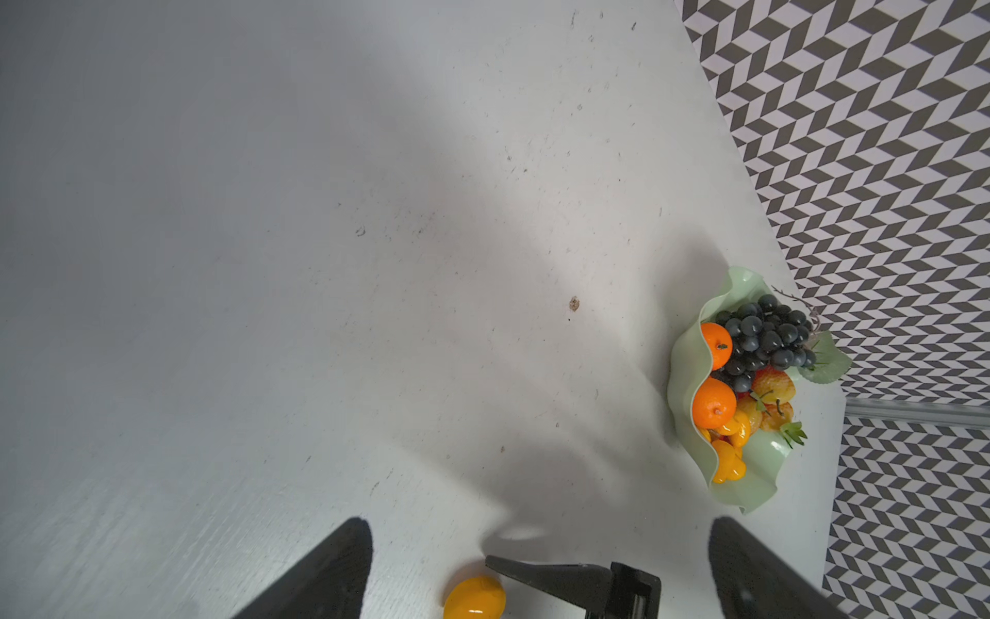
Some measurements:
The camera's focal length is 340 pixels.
With respect to the fingers, the mint-green fruit bowl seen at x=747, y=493 is located on the right.
To be level with the soft green leaf seen at x=833, y=362, the gripper must still advance 24.9 cm.
Moving straight along its axis, the tool tip reaches the level of the mint-green fruit bowl after 18.3 cm.
To reach the soft green leaf seen at x=833, y=362, the hand has to go right.
